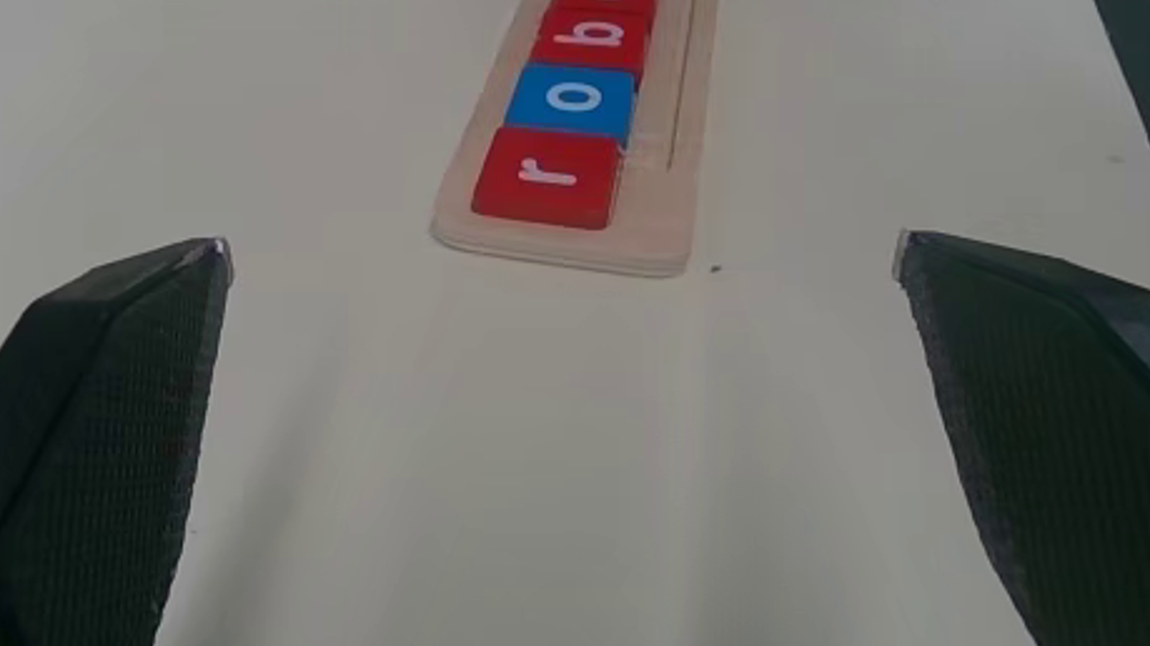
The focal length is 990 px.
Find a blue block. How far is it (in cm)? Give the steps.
Pixel: (559, 96)
Endpoints: (515, 90), (632, 109)
Size in the image = sqrt((632 - 515)^2 + (109 - 90)^2) = 119 px
Physical size ≈ 3.3 cm
Depth = focal length * physical size / size in the image = 990 * 3.3 / 119 = 27.5 cm
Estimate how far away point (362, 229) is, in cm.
24.4
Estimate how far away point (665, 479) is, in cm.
18.3
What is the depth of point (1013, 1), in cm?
33.2
